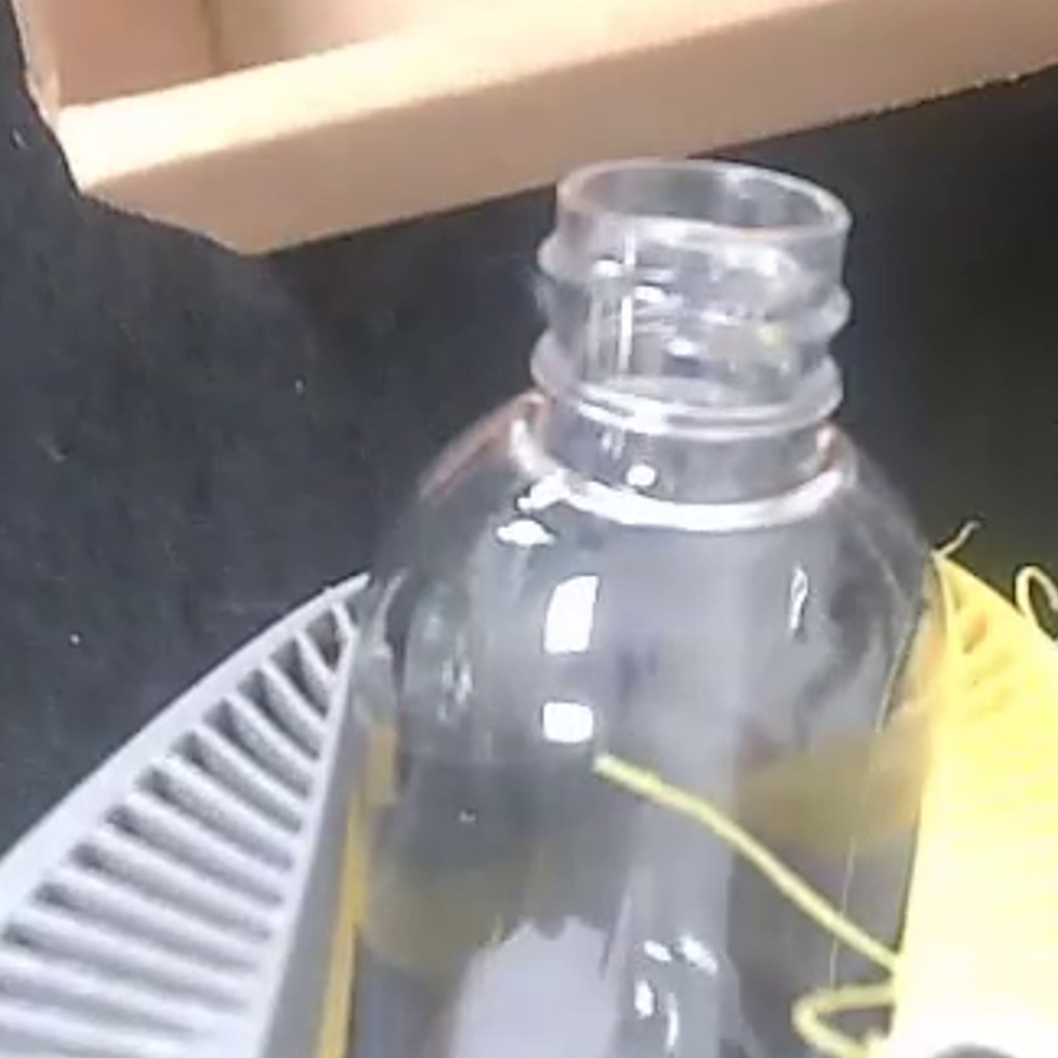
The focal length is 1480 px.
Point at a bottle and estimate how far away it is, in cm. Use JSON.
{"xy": [655, 568], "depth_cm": 10.3}
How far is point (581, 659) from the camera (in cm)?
10.2
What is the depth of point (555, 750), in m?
0.101
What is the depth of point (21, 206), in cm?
20.2
